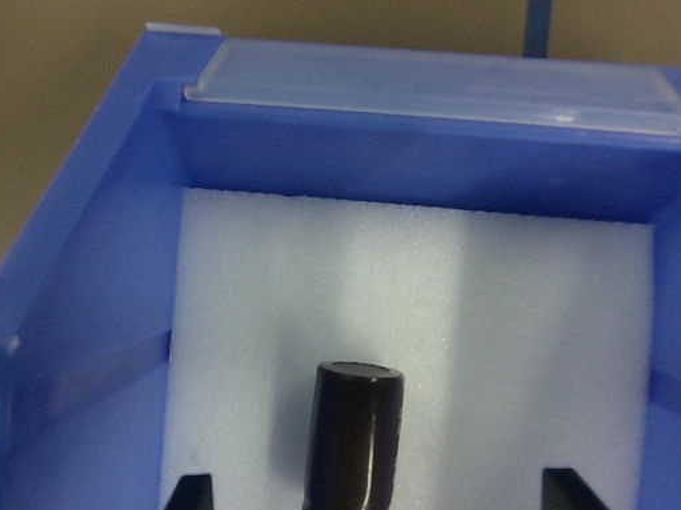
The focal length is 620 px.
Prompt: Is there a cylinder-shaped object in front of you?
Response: Yes, there is a cylindrical object in view.

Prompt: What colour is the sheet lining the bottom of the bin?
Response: White or pale grey

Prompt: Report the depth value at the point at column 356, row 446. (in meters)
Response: 0.191 meters or so.

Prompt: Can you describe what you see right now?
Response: I see a dark, shiny cylinder standing on a pale liner inside a blue bin, with the dark tips of my gripper at the bottom edge of the view.

